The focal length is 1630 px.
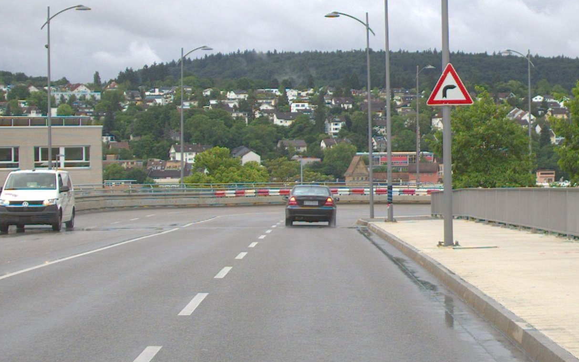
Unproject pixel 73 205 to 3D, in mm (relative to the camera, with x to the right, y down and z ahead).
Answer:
(-6733, 753, 51269)

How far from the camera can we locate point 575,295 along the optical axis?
16631 millimetres

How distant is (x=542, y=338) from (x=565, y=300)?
313 centimetres

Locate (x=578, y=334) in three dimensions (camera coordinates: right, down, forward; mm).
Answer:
(2299, 1210, 12962)

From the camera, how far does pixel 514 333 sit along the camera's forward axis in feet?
48.8

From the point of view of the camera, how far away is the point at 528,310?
15.1m

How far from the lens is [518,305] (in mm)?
15792

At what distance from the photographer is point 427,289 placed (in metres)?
19.9

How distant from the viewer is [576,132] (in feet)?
180

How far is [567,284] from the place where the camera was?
18280 mm

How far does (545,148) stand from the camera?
63.7m

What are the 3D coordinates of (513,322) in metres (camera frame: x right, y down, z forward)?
(2.08, 1.30, 15.10)

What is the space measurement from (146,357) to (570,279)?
303 inches

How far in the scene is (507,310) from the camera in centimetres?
1564

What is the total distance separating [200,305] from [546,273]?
493 centimetres

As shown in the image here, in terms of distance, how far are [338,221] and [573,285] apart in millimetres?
36013
